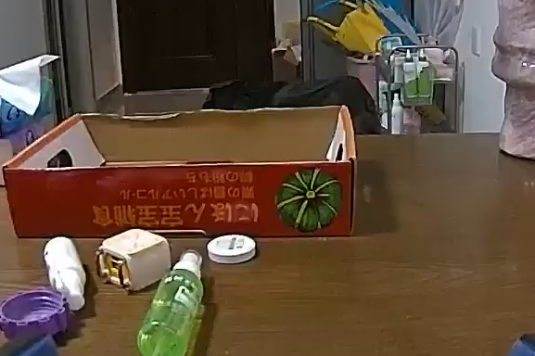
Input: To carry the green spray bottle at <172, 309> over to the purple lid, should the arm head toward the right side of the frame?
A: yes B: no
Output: B
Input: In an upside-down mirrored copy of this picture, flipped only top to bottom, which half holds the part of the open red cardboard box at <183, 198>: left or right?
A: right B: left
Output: B
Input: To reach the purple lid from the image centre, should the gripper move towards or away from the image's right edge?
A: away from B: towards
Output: A
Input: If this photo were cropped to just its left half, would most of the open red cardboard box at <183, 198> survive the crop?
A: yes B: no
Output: A
